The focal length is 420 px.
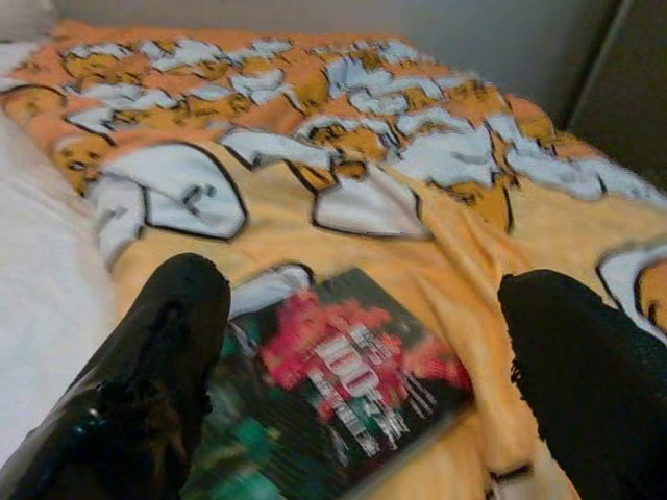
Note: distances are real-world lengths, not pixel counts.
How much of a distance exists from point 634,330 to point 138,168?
1.270 ft

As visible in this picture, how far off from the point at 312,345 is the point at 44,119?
474 millimetres

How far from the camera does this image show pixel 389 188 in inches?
15.33

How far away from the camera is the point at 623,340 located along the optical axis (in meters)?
0.069

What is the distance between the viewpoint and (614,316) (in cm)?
7.5

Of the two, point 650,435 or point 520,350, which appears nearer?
point 650,435

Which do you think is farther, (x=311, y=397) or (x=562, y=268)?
(x=562, y=268)

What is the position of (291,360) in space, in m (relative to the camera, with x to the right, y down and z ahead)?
(-0.027, 0.074, 0.281)

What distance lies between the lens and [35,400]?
0.902ft

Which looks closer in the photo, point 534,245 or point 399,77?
point 534,245

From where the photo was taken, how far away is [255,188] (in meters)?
0.383

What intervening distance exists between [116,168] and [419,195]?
0.274m

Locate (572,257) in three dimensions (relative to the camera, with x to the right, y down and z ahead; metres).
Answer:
(0.225, 0.008, 0.396)

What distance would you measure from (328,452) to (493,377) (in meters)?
0.105

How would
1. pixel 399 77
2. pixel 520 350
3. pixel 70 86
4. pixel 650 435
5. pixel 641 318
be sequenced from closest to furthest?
pixel 650 435, pixel 520 350, pixel 641 318, pixel 70 86, pixel 399 77

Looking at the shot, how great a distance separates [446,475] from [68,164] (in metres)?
0.460

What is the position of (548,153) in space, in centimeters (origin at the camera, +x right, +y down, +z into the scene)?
(30.4, -13.4, 59.3)

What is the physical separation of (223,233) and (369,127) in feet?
1.143

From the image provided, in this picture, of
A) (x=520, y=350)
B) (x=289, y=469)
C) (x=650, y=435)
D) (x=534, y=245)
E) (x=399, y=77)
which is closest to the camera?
(x=650, y=435)

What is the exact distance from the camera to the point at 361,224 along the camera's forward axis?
1.228ft

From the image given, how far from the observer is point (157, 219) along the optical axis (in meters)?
0.349

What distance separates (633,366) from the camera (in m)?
0.064

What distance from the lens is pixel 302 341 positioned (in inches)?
11.52
